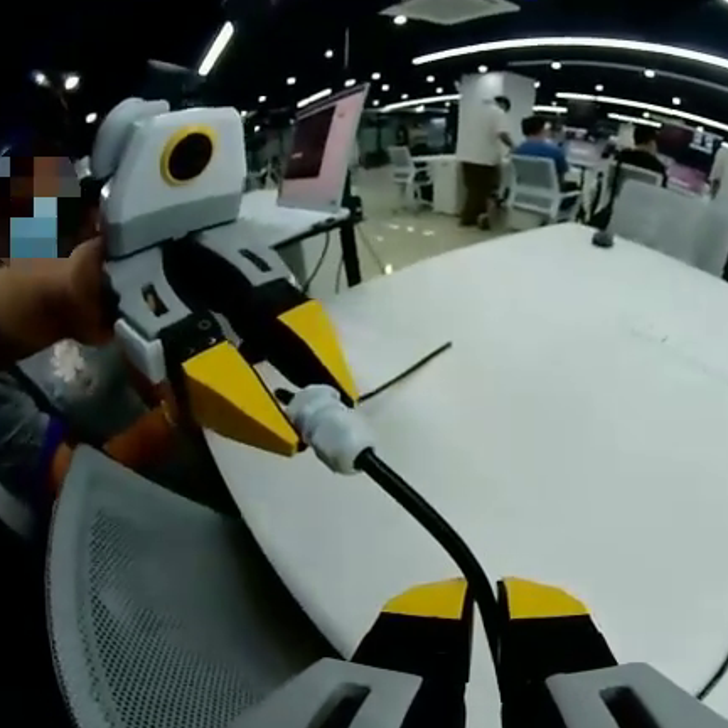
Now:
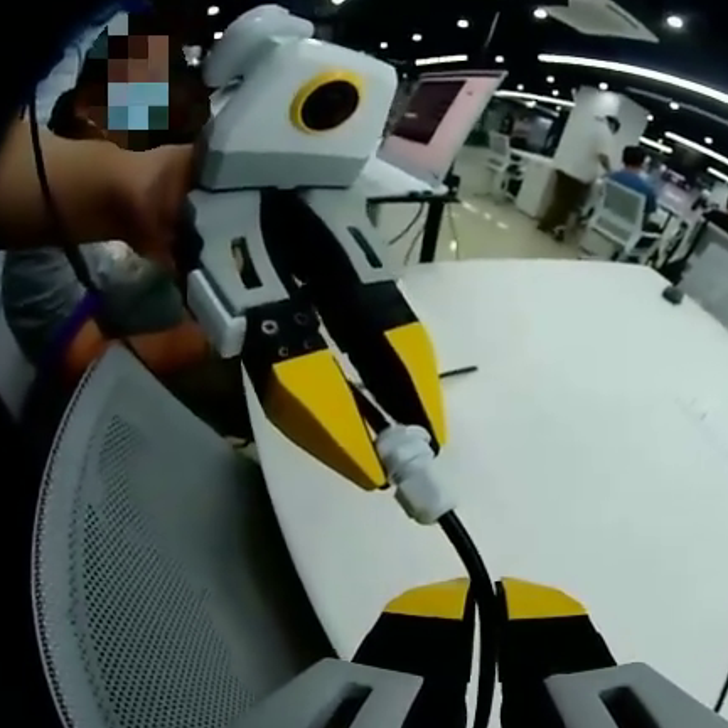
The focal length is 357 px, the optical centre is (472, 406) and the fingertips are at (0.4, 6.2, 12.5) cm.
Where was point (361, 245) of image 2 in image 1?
[251, 259]
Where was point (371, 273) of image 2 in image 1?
[261, 277]
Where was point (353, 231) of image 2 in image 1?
[243, 252]
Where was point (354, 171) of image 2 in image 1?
[232, 205]
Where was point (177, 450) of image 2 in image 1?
[164, 526]
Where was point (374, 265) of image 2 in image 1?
[264, 270]
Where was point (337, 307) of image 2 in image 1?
[237, 311]
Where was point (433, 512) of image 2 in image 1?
[347, 453]
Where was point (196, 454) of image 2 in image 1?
[184, 526]
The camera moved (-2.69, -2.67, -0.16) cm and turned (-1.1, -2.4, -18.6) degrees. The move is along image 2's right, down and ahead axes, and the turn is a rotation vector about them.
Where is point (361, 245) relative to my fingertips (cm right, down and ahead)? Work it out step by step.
Same point in image 1: (251, 259)
Lens distortion: too large to triangulate
Estimated depth ≈ 13.6 cm
Right of the camera ≈ -4.7 cm
Down from the camera ≈ -6.9 cm
From the fingertips = (right, down, depth) - fingertips = (-4.7, -6.9, 13.6) - (0.4, 6.2, 12.5) = (-5.1, -13.1, 1.1) cm
Is that point where the fingertips would close? no
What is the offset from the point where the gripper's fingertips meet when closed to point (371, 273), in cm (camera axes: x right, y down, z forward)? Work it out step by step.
Same point in image 1: (261, 277)
Lens distortion: too large to triangulate
Estimated depth ≈ 13.3 cm
Right of the camera ≈ -4.1 cm
Down from the camera ≈ -5.4 cm
From the fingertips = (right, down, depth) - fingertips = (-4.1, -5.4, 13.3) - (0.4, 6.2, 12.5) = (-4.5, -11.6, 0.8) cm
Is that point where the fingertips would close? no
